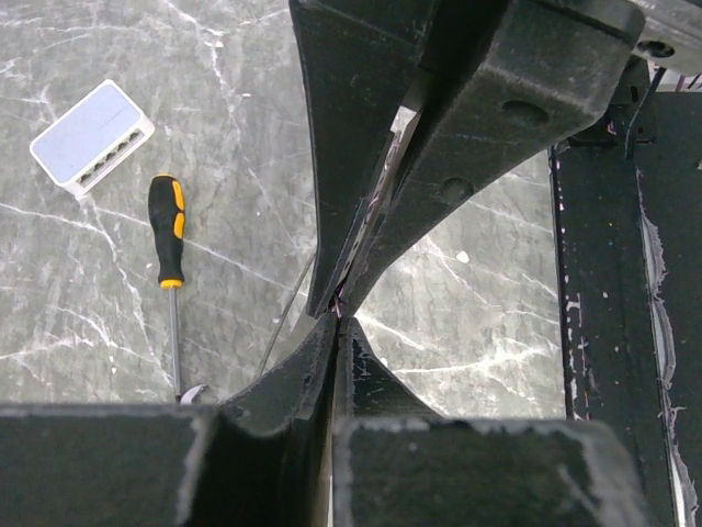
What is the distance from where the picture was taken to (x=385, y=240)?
5.03 inches

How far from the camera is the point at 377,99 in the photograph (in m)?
0.089

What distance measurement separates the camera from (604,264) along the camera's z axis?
0.363 meters

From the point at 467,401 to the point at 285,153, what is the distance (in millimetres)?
267

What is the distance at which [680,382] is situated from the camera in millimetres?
327

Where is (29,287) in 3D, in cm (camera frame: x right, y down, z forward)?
(-29.5, 2.2, 43.6)

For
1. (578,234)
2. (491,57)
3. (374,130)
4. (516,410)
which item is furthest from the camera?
(578,234)

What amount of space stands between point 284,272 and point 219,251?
0.208 ft

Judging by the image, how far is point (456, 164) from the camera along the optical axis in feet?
0.331

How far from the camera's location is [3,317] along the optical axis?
43.0 cm

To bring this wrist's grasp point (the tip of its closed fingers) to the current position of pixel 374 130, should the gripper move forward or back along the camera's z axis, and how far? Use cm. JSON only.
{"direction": "back", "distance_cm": 5.1}

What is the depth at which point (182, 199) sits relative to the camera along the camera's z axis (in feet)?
1.393

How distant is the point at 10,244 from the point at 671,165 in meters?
0.594

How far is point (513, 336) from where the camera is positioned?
1.178ft

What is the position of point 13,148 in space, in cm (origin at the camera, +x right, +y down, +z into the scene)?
(-34.7, -11.8, 48.9)

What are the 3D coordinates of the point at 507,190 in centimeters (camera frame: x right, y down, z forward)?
(13.2, -6.1, 39.6)

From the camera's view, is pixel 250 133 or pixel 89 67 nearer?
pixel 250 133

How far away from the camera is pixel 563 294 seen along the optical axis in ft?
1.195

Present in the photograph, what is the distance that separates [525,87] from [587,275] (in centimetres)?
33.2

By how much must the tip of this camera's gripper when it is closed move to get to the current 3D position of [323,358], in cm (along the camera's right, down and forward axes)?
(-0.3, 0.2, -4.5)

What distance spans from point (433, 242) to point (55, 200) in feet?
1.197

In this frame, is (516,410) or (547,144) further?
(516,410)

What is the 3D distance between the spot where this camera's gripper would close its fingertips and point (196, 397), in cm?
27.4

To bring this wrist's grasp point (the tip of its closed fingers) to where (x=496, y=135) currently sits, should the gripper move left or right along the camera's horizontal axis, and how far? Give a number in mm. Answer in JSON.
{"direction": "right", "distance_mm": 31}

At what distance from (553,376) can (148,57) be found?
0.495 metres

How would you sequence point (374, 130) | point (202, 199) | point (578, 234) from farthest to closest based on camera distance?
point (202, 199)
point (578, 234)
point (374, 130)

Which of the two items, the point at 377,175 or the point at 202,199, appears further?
the point at 202,199
